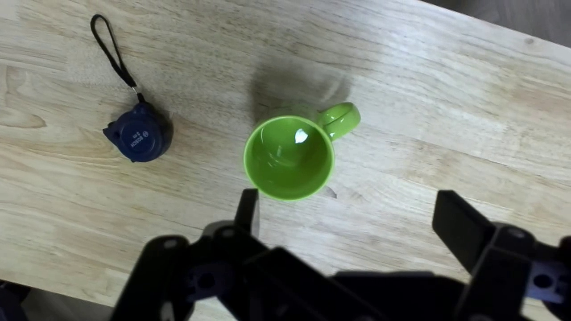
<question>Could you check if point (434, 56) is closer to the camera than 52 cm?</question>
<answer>Yes</answer>
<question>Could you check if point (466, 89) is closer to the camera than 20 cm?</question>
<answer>No</answer>
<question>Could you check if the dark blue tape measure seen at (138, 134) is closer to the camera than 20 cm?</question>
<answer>No</answer>
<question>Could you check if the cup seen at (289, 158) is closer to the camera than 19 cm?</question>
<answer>No</answer>
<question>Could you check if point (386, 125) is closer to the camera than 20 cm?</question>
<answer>No</answer>
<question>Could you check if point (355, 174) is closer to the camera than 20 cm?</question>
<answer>No</answer>
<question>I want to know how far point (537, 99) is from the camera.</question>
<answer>About 36.8 cm.</answer>
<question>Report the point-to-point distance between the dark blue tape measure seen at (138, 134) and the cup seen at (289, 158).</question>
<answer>That's roughly 17.4 cm.</answer>
